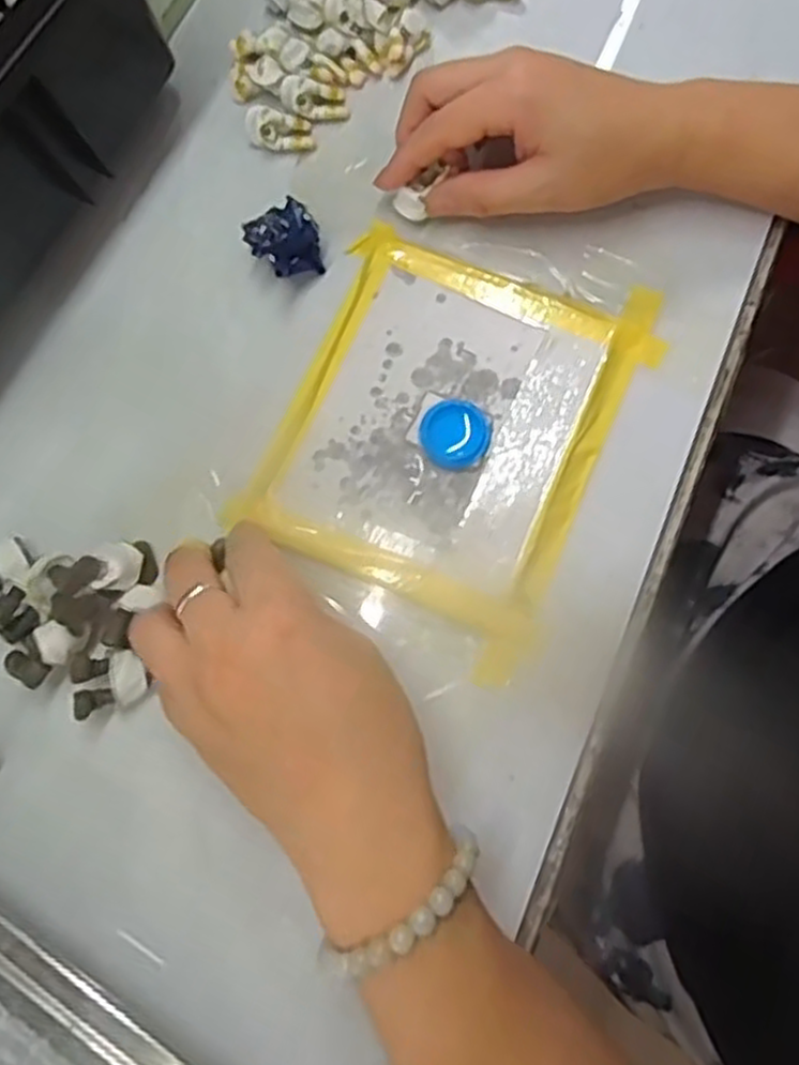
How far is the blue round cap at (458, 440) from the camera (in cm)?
34.6
